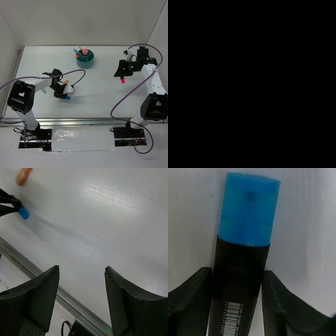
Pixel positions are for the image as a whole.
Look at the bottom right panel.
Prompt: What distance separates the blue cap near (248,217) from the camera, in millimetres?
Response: About 125 millimetres

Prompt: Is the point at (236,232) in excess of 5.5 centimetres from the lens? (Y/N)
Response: Y

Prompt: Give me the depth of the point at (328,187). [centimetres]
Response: About 13.6 centimetres

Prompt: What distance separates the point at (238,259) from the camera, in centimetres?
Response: About 13.3 centimetres

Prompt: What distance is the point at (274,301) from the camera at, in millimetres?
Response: About 97 millimetres

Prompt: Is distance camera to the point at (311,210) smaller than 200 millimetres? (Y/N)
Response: Y

